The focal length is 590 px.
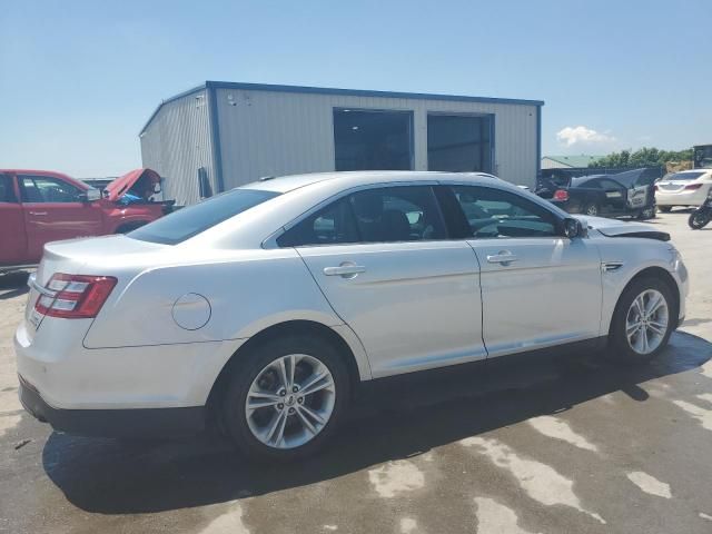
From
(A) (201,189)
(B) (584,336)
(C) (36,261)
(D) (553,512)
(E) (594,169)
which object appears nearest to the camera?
(D) (553,512)

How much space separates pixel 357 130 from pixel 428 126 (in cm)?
329

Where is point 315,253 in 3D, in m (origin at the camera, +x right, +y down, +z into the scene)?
(-0.23, -0.08, 3.30)

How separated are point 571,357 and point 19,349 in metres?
4.12

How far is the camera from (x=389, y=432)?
3.71m

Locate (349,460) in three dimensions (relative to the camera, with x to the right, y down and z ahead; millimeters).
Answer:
(-35, 1090, 3352)

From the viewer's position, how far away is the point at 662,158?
58094 mm

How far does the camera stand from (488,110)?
20.2 m

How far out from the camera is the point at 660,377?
4500mm

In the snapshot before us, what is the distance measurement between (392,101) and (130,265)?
54.0ft

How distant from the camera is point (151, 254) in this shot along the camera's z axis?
10.0 ft

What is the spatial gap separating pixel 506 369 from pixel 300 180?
2.34 metres

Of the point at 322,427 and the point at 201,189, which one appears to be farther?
the point at 201,189

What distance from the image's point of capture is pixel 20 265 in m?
9.27

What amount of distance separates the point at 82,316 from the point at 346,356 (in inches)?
55.8

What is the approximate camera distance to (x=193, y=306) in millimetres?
2934

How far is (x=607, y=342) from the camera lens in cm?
454

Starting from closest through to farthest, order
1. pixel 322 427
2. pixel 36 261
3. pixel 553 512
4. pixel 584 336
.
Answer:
pixel 553 512
pixel 322 427
pixel 584 336
pixel 36 261

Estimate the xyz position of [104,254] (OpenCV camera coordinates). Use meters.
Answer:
(-1.31, -0.07, 3.09)

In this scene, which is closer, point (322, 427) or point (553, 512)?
point (553, 512)

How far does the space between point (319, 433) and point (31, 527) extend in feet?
4.78

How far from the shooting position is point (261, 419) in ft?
10.7
